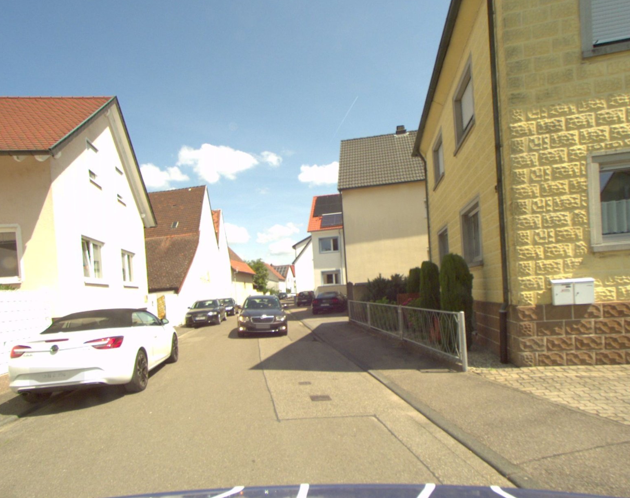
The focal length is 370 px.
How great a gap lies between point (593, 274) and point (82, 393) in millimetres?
7704

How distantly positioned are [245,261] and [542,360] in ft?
174

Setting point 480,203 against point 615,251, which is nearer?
point 615,251

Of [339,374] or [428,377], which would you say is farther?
[339,374]

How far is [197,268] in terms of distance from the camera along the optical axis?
82.0ft

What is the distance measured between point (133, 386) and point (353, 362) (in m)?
4.54

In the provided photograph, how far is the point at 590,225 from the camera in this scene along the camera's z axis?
18.6ft

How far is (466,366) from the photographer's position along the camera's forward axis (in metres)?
5.74

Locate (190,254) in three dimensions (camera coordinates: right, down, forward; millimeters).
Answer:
(-8267, 410, 24444)

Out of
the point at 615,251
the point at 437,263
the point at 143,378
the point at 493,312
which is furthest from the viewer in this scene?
the point at 437,263

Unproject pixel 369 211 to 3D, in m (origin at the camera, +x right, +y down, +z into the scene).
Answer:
(2.70, -1.80, 19.29)

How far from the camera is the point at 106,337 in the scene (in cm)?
562

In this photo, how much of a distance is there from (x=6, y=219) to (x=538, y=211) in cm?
1106

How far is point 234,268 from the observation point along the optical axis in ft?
148

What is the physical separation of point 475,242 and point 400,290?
5384 mm

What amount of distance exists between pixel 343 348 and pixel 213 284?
74.0ft

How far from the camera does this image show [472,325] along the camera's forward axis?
860cm

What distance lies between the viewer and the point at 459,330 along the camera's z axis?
5862mm

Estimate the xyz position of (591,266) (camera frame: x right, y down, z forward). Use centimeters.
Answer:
(408, 29, 563)

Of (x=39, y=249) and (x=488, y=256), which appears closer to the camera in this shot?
(x=488, y=256)

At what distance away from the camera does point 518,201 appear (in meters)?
5.89

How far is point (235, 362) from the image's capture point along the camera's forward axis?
8.69 meters

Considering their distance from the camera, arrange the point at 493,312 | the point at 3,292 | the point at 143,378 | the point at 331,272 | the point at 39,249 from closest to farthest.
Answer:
the point at 143,378 → the point at 493,312 → the point at 3,292 → the point at 39,249 → the point at 331,272
